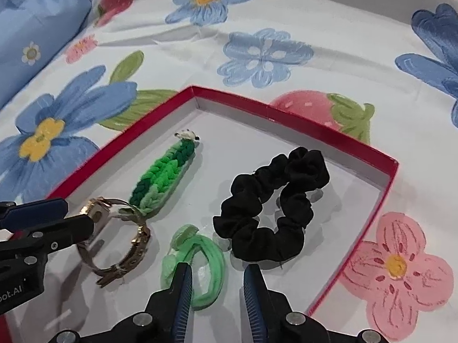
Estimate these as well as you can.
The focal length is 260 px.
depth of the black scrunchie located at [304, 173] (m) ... 0.15
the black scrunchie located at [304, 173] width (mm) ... 55
